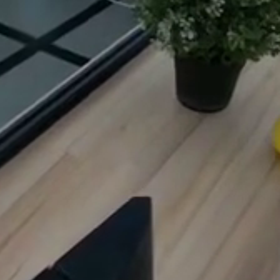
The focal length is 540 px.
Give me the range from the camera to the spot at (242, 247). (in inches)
~18.8 in

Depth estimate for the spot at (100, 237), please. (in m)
~0.086 m

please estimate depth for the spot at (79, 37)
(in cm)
~244.2 cm

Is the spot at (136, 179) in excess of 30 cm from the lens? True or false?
True

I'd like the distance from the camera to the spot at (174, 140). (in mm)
~586 mm

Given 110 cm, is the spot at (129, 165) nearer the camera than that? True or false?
True

